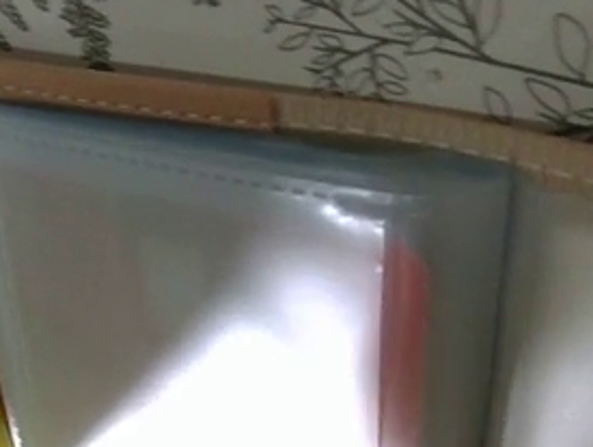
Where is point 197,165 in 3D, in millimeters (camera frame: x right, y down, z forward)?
(-10, -6, 83)

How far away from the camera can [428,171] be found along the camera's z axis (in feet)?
0.248

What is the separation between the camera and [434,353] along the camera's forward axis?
3.05 inches

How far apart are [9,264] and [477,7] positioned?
64mm

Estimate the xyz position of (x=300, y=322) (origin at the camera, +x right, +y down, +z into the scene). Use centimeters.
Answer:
(0.0, 1.0, 8.2)

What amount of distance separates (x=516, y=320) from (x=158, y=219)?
37 mm

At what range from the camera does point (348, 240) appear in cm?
7.6

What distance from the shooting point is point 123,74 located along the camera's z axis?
10.0 cm

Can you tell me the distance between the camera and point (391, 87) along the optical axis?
8.3cm

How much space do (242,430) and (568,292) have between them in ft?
0.122

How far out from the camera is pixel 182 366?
0.305ft

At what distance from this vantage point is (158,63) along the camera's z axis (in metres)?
0.097

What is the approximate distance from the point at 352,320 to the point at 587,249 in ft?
0.072

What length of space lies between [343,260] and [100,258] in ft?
0.106

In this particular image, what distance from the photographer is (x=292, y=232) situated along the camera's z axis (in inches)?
3.10

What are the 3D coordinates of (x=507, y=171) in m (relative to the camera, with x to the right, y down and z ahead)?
(0.019, -0.005, 0.078)

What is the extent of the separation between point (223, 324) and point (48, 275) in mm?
27

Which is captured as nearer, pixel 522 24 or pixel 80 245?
pixel 522 24

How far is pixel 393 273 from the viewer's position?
0.075 metres

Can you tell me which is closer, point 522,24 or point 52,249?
point 522,24
